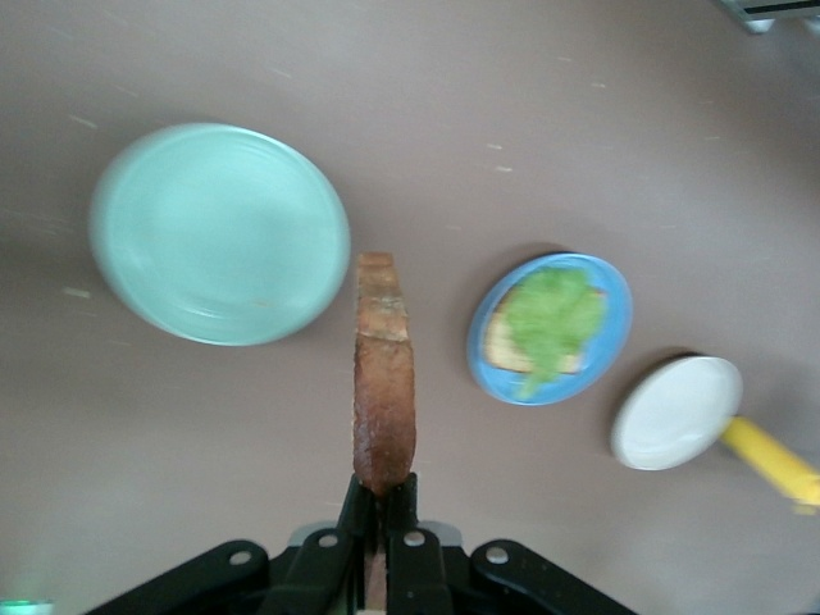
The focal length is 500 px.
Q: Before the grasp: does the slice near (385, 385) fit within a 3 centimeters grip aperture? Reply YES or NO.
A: YES
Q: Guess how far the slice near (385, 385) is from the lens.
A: 13.8 centimeters
